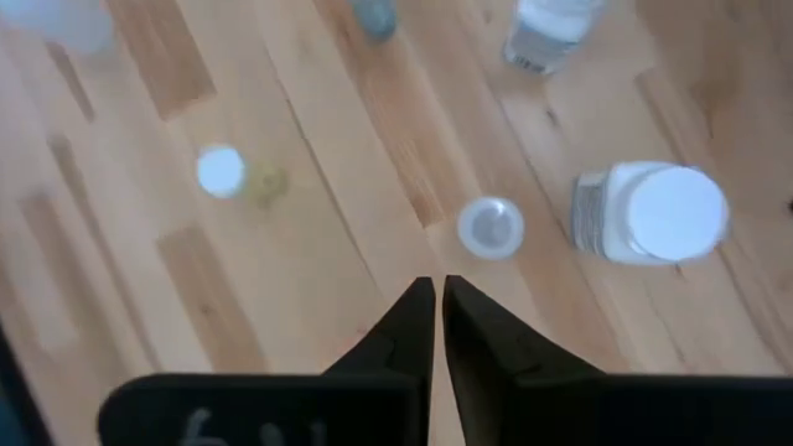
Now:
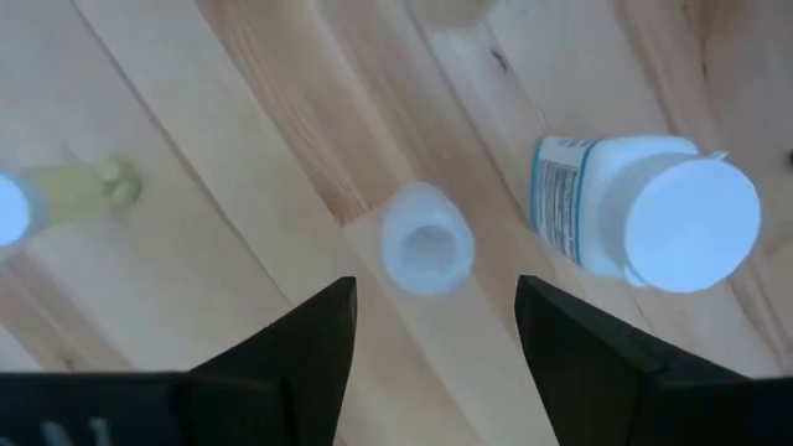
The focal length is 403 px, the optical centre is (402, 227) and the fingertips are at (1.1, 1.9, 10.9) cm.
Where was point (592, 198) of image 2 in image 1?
[611, 199]
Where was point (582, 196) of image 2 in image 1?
[605, 200]
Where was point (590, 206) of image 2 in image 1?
[609, 205]
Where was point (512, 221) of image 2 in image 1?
[557, 237]
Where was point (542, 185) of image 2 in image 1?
[578, 206]
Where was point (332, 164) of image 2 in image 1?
[424, 182]
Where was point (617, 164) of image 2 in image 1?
[627, 175]
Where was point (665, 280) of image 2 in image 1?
[658, 249]
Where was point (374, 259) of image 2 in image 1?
[446, 254]
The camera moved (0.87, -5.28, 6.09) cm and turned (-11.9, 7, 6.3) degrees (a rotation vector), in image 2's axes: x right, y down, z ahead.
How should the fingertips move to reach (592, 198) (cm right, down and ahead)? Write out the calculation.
In image 1: (611, 199)
Lens distortion: small
With the camera's turn undone = (611, 199) rotated by (11.9, -7, -6.3) degrees = (550, 96)
Shift in y = 96 - 198 = -102 px
Pixels from centre = 96 - 227 = -131 px
Depth = (focal length * move down - pixels from centre * move ahead) / shift = (403 * (-5.28) - (-131) * 6.09) / (-102) = (-2127.84 - (-797.79)) / (-102) = -1330.05 / (-102) = 13.0 cm
Right of the camera = (x - centre x) * depth / focal length = (592 - 402) * 13.0 / 403 = 6.1 cm
Down from the camera = (y - centre y) * depth / focal length = (198 - 227) * 13.0 / 403 = -0.9 cm
Offset = (right, down, depth) - fingertips = (6.1, -0.9, 13.0) - (1.1, 1.9, 10.9) = (5.0, -2.8, 2.1) cm
Would the fingertips close on that exact spot? no
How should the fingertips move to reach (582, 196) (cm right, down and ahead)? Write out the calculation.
In image 1: (605, 200)
Lens distortion: small
With the camera's turn undone = (605, 200) rotated by (11.9, -7, -6.3) degrees = (545, 98)
Shift in y = 98 - 196 = -98 px
Pixels from centre = 98 - 227 = -129 px
Depth = (focal length * move down - pixels from centre * move ahead) / shift = (403 * (-5.28) - (-129) * 6.09) / (-98) = (-2127.84 - (-785.61)) / (-98) = -1342.23 / (-98) = 13.7 cm
Right of the camera = (x - centre x) * depth / focal length = (582 - 402) * 13.7 / 403 = 6.1 cm
Down from the camera = (y - centre y) * depth / focal length = (196 - 227) * 13.7 / 403 = -1.1 cm
Offset = (right, down, depth) - fingertips = (6.1, -1.1, 13.7) - (1.1, 1.9, 10.9) = (5.0, -3.0, 2.8) cm
Would the fingertips close on that exact spot? no
